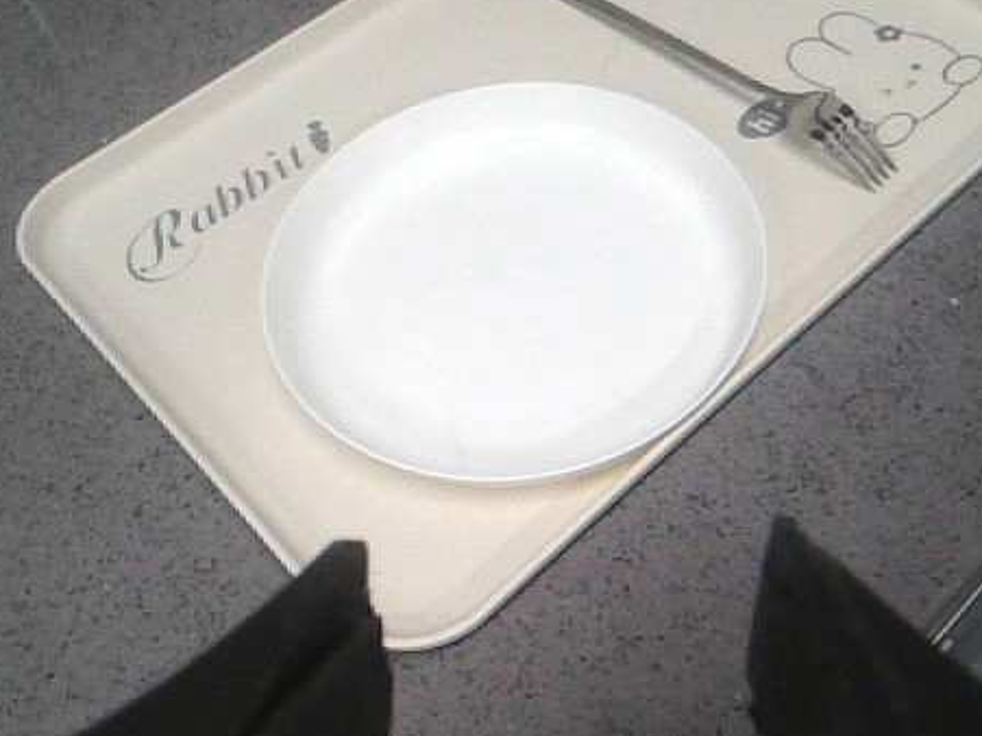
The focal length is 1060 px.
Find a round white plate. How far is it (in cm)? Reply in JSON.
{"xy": [512, 284], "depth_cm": 40.2}
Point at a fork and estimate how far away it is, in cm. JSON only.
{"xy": [817, 114], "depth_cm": 44.0}
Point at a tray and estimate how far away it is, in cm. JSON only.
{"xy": [149, 240], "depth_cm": 43.1}
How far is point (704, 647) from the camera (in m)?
0.325
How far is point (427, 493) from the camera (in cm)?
35.9
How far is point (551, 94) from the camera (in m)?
0.436
